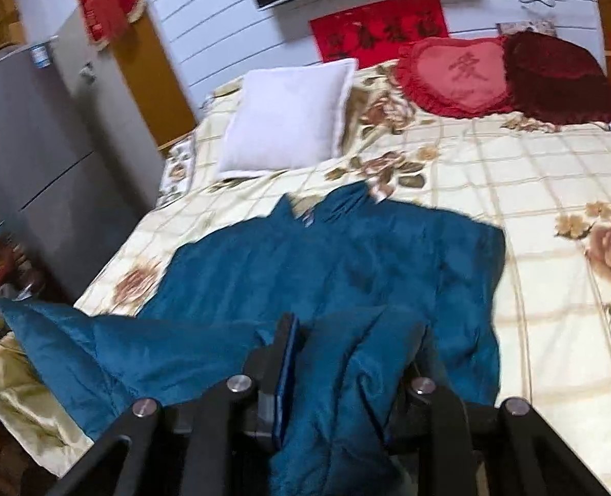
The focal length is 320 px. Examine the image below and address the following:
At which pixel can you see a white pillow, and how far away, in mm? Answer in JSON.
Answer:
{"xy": [284, 119], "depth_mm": 847}

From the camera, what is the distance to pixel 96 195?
1328 millimetres

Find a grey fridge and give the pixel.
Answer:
(33, 139)

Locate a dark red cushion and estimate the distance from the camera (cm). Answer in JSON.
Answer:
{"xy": [556, 73], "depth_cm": 65.5}

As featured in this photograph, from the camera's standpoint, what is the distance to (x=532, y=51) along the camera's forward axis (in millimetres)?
683

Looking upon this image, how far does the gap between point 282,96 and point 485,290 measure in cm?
80.4

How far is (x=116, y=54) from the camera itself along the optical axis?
3.752 ft

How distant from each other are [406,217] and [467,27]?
3.099 feet

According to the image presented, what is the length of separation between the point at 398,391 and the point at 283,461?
1.53 inches

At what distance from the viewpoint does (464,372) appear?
0.767 ft

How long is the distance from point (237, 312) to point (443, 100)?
2.959ft

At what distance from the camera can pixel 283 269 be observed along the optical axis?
0.381 metres

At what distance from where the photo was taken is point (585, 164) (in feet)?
1.328

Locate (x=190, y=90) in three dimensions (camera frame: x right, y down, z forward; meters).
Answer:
(-0.542, -0.720, 1.250)

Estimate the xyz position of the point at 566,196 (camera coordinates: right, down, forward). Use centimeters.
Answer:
(41.7, -8.2, 37.1)

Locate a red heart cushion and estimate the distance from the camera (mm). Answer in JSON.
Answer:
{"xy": [458, 78], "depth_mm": 805}

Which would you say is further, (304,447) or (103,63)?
(103,63)

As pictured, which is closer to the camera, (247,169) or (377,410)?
(377,410)

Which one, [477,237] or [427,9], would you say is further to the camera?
[427,9]

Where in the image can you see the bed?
(597, 355)

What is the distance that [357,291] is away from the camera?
32.5 centimetres

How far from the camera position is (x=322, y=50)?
1006 millimetres
